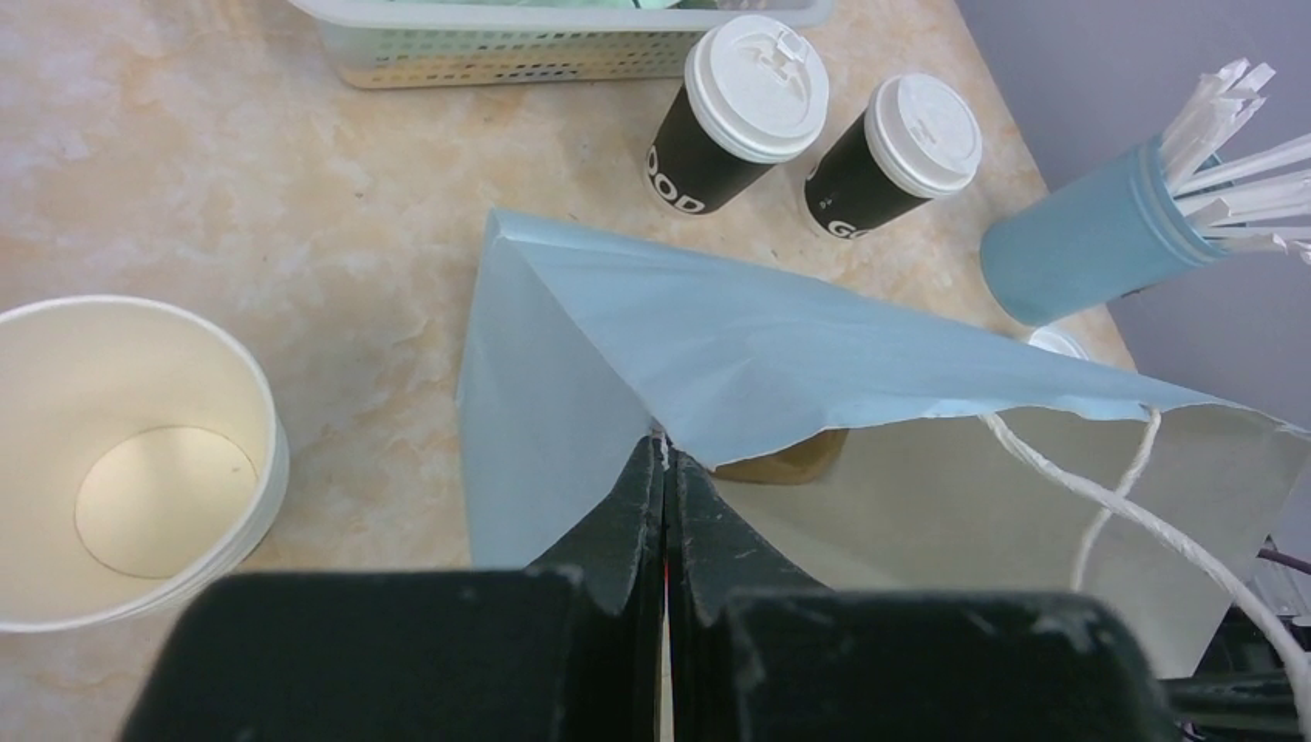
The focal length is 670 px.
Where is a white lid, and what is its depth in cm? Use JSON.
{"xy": [758, 78], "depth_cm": 38.2}
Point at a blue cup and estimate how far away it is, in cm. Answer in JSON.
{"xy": [1104, 238], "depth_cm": 51.5}
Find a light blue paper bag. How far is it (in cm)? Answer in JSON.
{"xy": [634, 336], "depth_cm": 18.6}
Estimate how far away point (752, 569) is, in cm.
8.0
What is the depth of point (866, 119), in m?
0.441
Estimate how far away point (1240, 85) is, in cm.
46.3
